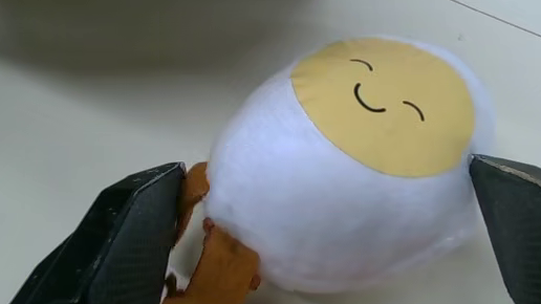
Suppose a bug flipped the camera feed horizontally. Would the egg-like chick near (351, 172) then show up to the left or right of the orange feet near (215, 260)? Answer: Left.
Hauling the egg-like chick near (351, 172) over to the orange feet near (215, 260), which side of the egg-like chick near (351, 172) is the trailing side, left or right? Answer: Right.
